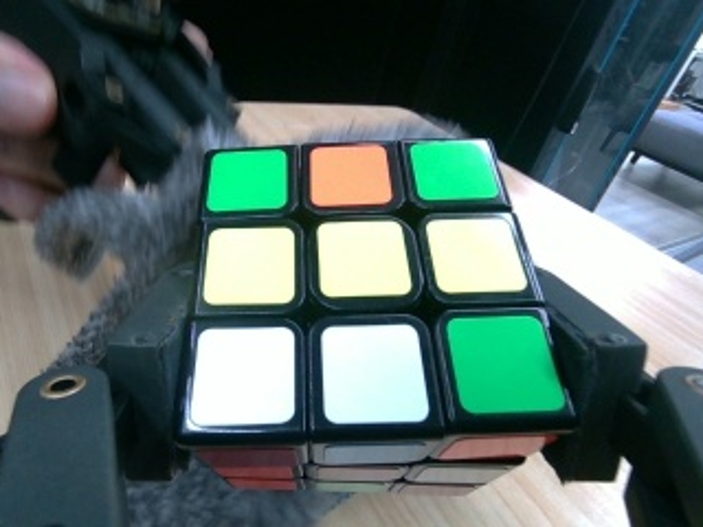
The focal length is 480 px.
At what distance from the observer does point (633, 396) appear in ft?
0.24

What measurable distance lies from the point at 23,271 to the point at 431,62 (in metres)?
1.48

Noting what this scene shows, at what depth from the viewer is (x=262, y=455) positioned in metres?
0.08

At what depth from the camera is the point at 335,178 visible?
0.10 m

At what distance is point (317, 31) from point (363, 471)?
4.393ft

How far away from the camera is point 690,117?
9.007 ft

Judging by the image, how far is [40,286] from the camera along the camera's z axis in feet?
0.77

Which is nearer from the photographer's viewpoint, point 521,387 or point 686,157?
point 521,387

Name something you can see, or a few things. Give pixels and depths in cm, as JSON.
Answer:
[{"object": "cube", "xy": [365, 282], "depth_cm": 8.4}, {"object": "cloth", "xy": [113, 236], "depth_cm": 14.0}]

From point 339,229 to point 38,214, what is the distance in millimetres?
158

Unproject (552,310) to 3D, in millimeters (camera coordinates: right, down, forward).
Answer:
(34, 8, 83)

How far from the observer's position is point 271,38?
117.6 cm

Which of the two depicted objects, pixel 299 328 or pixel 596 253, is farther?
pixel 596 253

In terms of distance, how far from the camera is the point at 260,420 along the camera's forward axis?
7.2 centimetres

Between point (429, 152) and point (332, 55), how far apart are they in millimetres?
1347

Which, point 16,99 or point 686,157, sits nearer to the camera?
point 16,99

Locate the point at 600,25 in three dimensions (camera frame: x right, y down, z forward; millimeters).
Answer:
(629, -605, 1258)

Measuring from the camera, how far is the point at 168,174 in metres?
0.14
